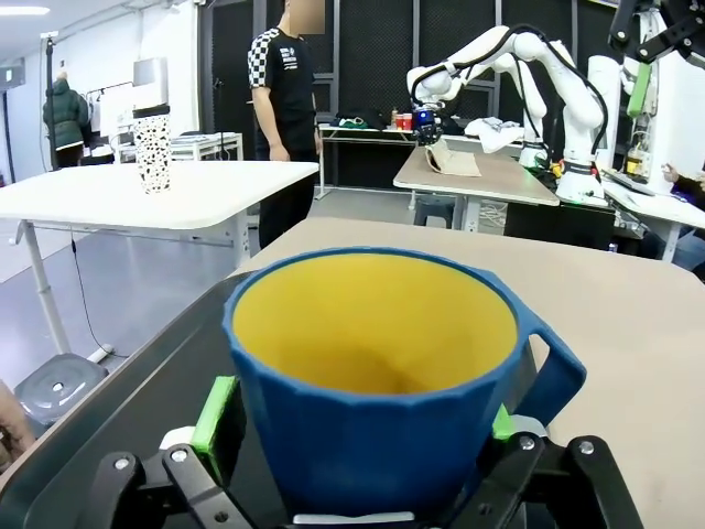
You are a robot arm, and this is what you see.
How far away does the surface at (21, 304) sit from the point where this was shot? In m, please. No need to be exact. roughly 1.90 m
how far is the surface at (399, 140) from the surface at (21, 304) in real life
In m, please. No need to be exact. roughly 3.45 m
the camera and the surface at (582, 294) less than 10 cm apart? nope
